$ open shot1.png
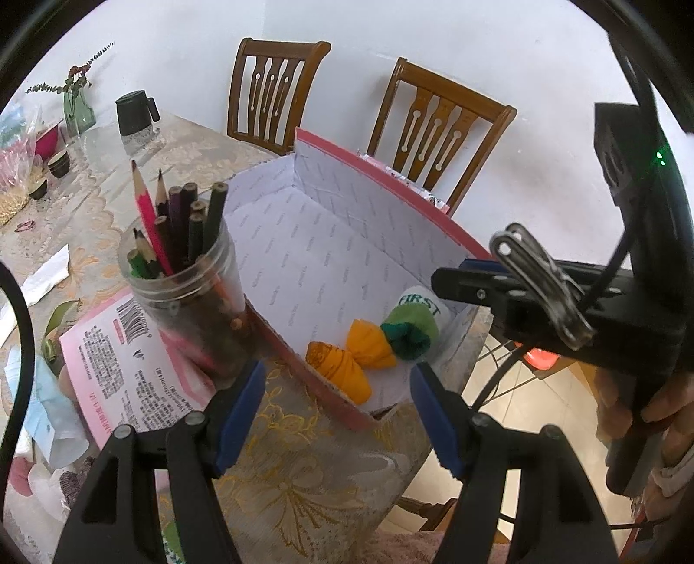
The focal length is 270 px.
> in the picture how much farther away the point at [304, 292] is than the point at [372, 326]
3.3 centimeters
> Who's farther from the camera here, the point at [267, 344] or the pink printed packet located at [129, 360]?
the point at [267, 344]
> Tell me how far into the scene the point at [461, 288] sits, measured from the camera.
13.5 centimeters
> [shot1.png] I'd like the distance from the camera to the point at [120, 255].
9.6 centimeters
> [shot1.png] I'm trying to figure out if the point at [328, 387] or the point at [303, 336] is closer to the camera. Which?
the point at [328, 387]
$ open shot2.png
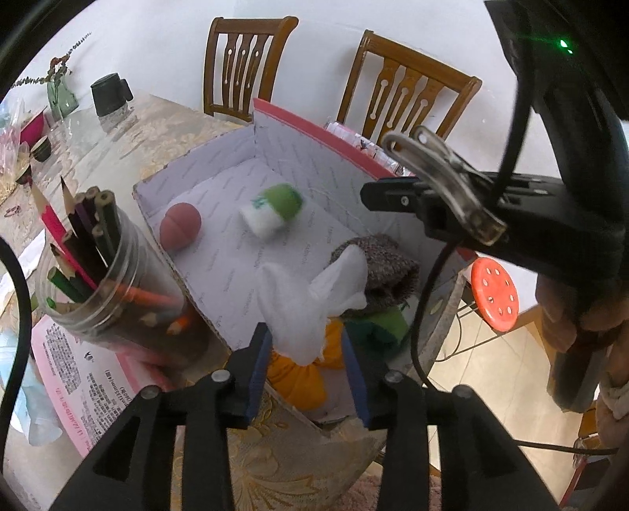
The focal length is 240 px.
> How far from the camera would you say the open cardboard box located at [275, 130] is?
23.1 centimeters
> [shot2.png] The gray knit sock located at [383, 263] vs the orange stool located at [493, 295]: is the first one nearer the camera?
yes
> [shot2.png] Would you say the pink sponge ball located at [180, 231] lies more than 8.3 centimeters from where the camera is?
yes
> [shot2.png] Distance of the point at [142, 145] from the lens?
30.0 centimeters
